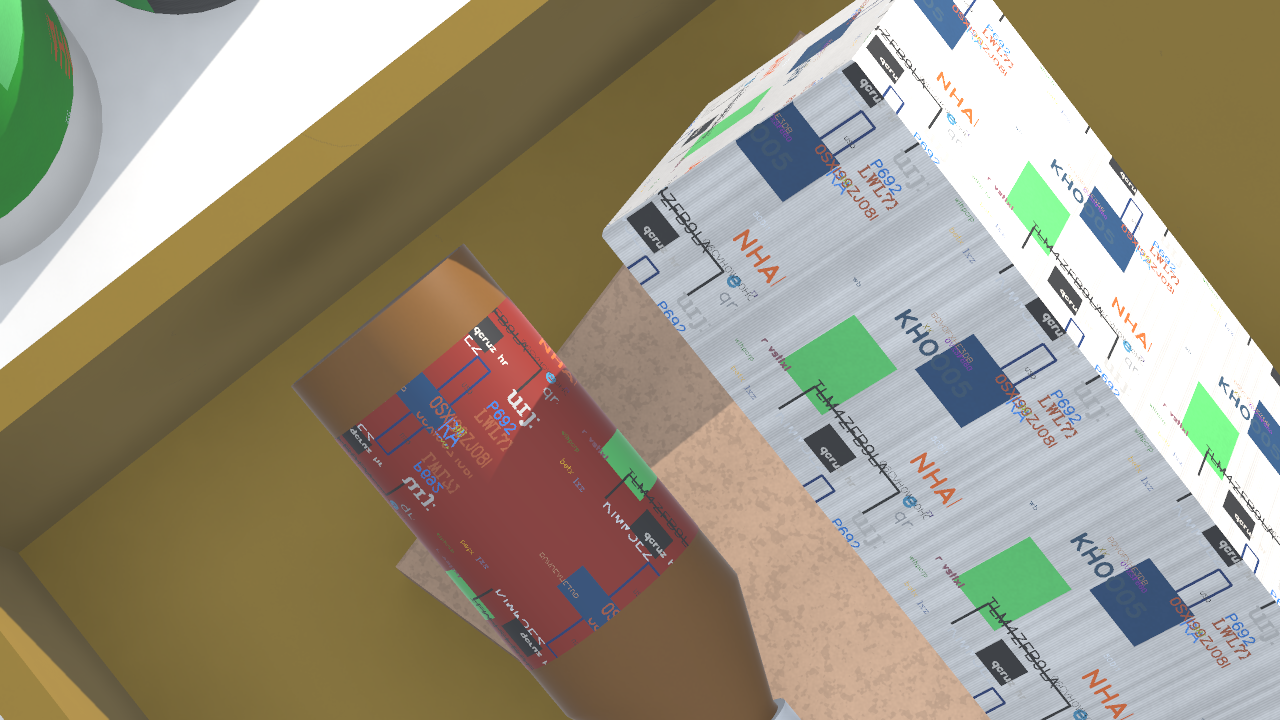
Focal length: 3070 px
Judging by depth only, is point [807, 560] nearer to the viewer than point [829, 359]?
nope
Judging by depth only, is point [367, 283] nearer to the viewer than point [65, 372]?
nope
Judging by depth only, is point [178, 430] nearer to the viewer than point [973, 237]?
nope
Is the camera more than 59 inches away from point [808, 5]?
nope
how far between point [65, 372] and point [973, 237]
approx. 7.5 inches
